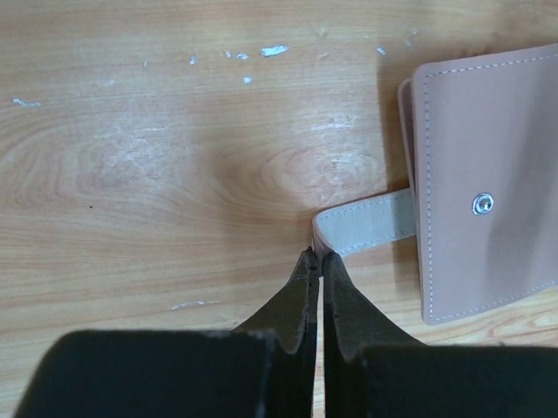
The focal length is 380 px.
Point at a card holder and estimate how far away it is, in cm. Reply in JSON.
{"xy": [494, 106], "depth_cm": 13.3}
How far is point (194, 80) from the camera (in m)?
0.13
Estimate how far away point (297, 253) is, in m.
0.16
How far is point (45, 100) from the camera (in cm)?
11.8
